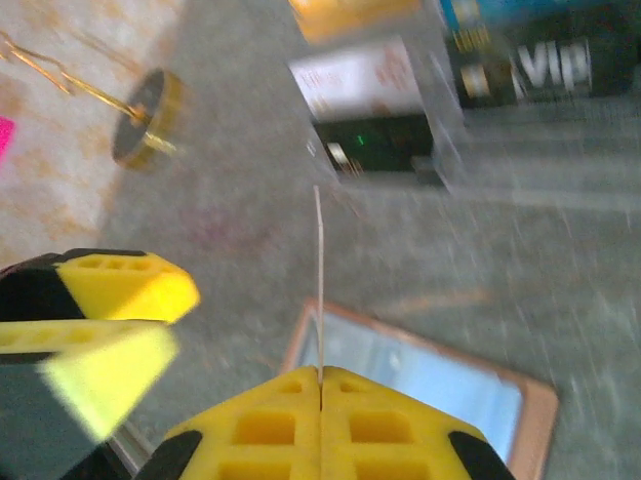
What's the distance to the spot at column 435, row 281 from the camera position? 22.7 cm
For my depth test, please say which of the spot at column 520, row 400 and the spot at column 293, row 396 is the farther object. The spot at column 520, row 400
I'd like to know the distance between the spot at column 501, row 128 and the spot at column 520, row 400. 13.1 cm
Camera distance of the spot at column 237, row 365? 31.4 cm
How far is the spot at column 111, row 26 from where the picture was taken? 65.5 cm
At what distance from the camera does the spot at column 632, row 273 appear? 16.9 cm
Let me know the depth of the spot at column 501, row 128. 20.1 cm
